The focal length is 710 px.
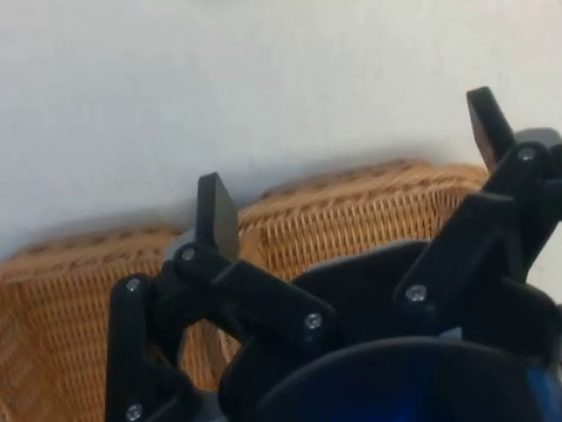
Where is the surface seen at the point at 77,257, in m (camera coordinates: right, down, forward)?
(-0.135, 0.031, 0.471)

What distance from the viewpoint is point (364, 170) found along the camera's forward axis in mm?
514

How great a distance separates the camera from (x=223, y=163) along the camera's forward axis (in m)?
0.512

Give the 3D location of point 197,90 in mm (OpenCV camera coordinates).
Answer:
(-56, -80, 480)

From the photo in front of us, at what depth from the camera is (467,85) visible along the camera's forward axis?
494 millimetres

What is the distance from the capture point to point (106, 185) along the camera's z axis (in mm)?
514

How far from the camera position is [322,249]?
0.548 m

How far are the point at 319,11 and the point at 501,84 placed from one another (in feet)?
0.444

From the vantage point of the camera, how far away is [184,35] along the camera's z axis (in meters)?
0.460

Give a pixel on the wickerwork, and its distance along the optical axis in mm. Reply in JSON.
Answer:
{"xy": [32, 353], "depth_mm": 570}

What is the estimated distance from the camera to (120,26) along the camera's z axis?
0.454m

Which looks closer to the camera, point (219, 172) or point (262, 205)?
point (262, 205)

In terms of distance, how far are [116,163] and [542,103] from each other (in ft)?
0.978

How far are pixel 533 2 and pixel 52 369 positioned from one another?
455mm

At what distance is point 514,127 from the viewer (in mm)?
515

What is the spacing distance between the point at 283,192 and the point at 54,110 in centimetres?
16.3

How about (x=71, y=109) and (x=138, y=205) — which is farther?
(x=138, y=205)

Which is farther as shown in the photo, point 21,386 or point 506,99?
point 21,386
